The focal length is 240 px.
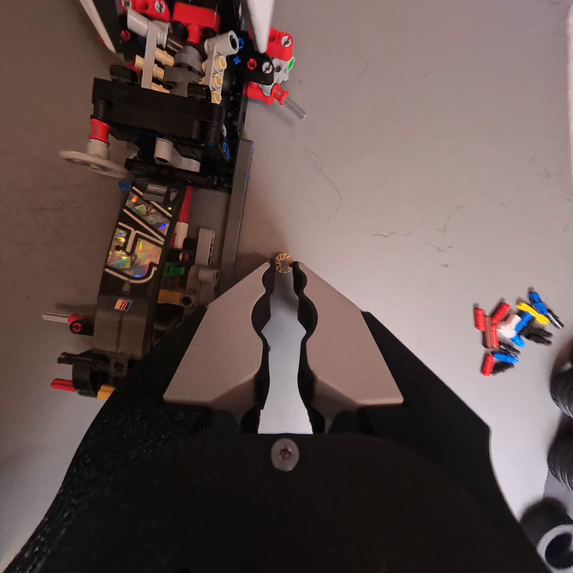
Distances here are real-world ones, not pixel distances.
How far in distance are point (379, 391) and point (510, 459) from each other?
210 millimetres

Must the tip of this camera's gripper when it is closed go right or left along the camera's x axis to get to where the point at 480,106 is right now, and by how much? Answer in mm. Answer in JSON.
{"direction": "right", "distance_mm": 126}

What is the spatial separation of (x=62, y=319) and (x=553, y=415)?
342mm

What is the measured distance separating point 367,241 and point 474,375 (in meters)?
0.13

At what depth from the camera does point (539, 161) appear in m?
0.16

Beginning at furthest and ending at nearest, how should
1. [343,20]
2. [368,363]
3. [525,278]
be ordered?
[525,278], [343,20], [368,363]

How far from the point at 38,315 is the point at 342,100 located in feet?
0.79

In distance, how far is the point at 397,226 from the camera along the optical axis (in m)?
0.16

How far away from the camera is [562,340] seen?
174 mm

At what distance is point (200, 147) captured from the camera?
112mm

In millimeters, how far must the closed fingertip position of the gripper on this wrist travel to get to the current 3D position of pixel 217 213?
56

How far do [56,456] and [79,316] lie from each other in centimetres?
10.9

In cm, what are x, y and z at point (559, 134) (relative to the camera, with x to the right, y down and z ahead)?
(18.2, -10.1, 16.0)

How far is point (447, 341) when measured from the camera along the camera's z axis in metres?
0.17

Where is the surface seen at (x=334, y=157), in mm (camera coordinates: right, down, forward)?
(32, -84, 157)

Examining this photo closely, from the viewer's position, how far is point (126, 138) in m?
0.11

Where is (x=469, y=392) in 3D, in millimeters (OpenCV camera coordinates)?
(133, 78, 175)

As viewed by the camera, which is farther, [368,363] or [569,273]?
[569,273]

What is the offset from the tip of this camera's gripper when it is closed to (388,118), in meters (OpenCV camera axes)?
(0.066, -0.094, 0.003)

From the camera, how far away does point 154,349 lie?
0.08 m

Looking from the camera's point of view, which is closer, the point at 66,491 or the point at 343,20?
the point at 66,491

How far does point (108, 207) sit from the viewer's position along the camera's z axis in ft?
0.51

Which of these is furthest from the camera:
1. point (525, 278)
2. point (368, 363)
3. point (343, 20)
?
point (525, 278)

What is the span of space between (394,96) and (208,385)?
0.20m

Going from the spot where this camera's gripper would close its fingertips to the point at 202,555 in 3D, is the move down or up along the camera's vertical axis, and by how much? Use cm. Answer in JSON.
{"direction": "down", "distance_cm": 5.7}

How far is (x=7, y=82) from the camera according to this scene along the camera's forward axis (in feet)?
0.47

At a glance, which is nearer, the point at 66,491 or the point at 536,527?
the point at 66,491
